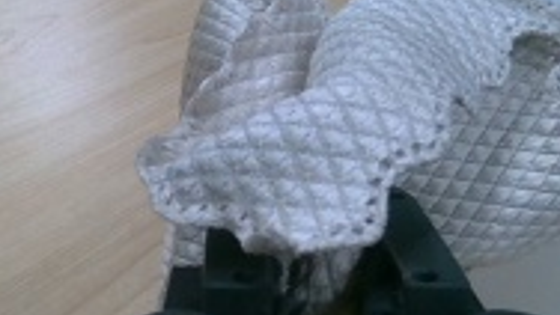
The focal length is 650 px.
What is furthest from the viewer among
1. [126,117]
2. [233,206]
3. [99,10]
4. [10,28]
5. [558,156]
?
[99,10]

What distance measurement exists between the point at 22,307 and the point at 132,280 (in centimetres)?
3.7

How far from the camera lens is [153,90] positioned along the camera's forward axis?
30.0 cm

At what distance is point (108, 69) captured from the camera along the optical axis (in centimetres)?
30.8

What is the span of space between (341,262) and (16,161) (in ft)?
0.665

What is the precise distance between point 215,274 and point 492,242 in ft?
0.167

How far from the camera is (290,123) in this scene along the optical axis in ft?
0.256

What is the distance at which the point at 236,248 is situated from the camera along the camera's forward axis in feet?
0.275

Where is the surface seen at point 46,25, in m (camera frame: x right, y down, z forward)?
(-0.121, -0.068, 0.330)

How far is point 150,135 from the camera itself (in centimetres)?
27.7

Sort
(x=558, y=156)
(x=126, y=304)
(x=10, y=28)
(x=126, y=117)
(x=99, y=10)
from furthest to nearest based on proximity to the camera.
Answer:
(x=99, y=10) → (x=10, y=28) → (x=126, y=117) → (x=126, y=304) → (x=558, y=156)

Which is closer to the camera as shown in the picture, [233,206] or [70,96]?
[233,206]

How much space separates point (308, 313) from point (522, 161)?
1.61 inches

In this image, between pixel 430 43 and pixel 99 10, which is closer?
pixel 430 43

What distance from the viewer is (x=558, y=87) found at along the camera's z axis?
102 millimetres

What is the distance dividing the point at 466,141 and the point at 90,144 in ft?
0.658

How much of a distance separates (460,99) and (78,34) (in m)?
0.277

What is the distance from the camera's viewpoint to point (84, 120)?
278 mm

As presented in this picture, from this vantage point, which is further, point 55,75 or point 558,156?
point 55,75

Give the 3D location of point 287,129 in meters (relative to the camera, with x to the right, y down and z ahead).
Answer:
(0.001, -0.003, 0.078)

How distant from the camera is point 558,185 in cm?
10.2

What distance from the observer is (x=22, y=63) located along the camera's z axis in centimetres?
30.2

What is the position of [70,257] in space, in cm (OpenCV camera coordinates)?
(-7.5, 3.5, 22.3)
